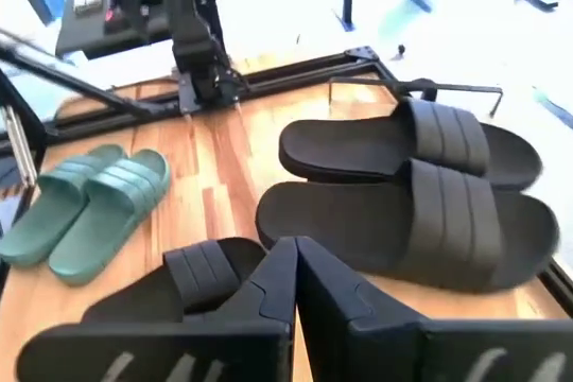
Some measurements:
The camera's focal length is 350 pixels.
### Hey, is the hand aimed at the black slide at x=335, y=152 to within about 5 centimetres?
No

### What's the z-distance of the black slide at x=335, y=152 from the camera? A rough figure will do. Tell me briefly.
Roughly 37 centimetres from the viewpoint.

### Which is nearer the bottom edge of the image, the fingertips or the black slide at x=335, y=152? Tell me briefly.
The fingertips are nearer the bottom of the image than the black slide at x=335, y=152.

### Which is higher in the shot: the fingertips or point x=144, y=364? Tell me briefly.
The fingertips are higher in the shot.

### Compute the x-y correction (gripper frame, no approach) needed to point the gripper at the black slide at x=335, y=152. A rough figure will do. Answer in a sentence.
The gripper should go 6 centimetres to the right and 3 centimetres down.

